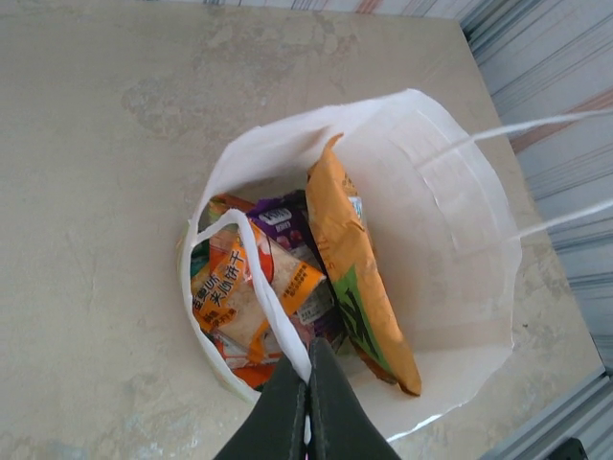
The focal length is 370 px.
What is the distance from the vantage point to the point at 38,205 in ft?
1.209

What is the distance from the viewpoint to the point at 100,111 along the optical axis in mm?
417

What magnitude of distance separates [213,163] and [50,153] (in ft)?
0.556

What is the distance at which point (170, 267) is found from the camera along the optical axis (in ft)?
1.324

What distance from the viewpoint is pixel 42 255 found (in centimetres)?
35.9

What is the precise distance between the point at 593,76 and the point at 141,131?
72.7 centimetres

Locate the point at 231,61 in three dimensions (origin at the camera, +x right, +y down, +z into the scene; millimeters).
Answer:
(-97, -225, 504)

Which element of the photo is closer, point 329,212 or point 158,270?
point 329,212

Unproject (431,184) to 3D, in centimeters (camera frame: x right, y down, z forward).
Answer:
(9.9, -3.3, 28.7)

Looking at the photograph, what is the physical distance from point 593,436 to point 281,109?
707 mm

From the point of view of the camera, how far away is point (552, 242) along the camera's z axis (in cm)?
68.3

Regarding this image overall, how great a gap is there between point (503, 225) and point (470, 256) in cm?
3.3

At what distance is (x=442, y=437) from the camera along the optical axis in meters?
0.482

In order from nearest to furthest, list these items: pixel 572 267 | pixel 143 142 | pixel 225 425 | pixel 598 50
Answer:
pixel 225 425 < pixel 143 142 < pixel 598 50 < pixel 572 267

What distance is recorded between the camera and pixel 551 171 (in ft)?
2.362

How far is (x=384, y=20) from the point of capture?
65.7 cm

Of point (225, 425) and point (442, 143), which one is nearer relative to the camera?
point (442, 143)

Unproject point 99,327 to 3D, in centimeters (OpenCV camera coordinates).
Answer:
(-19.9, 9.7, 36.2)

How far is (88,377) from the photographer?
0.348 metres

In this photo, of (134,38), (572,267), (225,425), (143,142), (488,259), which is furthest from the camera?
(572,267)

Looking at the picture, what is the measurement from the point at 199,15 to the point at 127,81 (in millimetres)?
148

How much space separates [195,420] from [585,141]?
30.01 inches

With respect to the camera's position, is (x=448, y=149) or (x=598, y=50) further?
(x=598, y=50)
